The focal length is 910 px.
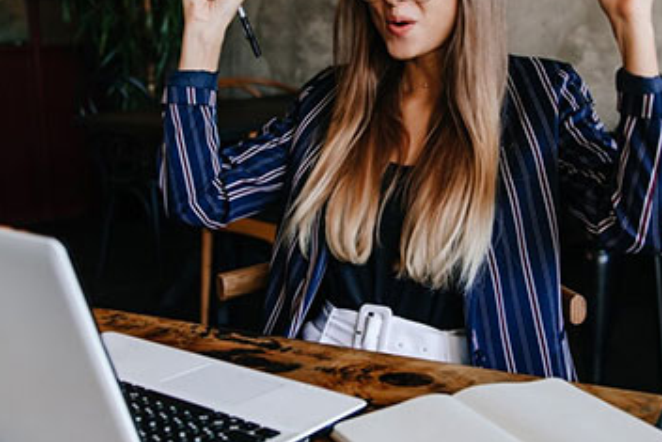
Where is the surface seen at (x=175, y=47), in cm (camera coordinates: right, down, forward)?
(-90, -101, 532)

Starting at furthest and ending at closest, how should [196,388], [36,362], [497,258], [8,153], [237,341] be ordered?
[8,153] > [497,258] > [237,341] > [196,388] > [36,362]

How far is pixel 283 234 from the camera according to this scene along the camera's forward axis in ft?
5.24

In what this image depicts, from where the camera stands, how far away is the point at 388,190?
1528mm

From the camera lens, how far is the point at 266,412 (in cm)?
97

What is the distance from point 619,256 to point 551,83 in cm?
95

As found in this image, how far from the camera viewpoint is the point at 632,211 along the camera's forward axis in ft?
4.53

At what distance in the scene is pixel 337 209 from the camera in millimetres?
1508

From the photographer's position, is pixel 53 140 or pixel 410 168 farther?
pixel 53 140

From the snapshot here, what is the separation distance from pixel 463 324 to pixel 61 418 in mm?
850

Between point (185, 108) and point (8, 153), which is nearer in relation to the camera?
point (185, 108)

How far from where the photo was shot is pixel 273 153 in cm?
172

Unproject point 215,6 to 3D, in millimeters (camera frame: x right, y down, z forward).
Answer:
(-195, -364, 1536)

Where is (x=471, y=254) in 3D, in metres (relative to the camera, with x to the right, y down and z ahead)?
(0.22, 0.05, 1.41)

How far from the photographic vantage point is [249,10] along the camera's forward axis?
18.4ft

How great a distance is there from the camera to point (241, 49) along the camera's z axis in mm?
5728

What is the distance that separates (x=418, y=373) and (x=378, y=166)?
530mm

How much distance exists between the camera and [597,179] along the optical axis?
1508 millimetres

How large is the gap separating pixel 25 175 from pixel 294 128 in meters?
4.18

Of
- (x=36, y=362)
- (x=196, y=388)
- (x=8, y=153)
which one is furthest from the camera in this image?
(x=8, y=153)

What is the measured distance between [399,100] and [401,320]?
41 centimetres

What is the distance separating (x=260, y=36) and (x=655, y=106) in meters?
4.49

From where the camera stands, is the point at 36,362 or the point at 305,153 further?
the point at 305,153
